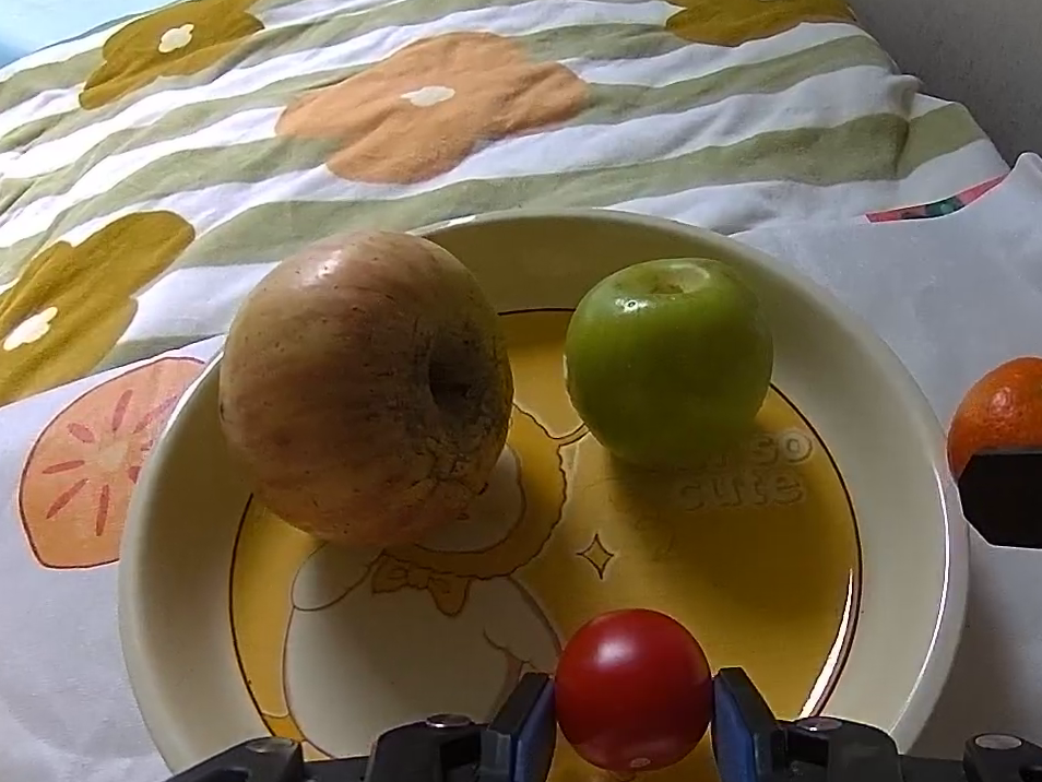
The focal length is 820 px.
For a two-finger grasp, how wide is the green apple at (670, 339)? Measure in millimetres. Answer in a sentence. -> The span of the green apple at (670, 339) from edge to edge is 50 mm.
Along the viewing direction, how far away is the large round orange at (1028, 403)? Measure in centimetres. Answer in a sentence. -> Looking through the camera, the large round orange at (1028, 403) is about 14.5 cm away.
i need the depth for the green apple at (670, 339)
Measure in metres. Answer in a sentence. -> In this image, the depth of the green apple at (670, 339) is roughly 0.186 m.
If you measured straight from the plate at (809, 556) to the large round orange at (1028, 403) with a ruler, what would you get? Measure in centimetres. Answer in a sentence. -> The real-world distance between the plate at (809, 556) and the large round orange at (1028, 403) is approximately 7.3 cm.
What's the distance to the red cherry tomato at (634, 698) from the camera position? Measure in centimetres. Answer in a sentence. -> From the viewpoint of this photo, the red cherry tomato at (634, 698) is 14.2 cm away.
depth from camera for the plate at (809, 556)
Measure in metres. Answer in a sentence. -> Relative to the camera, the plate at (809, 556) sits at a depth of 0.201 m.
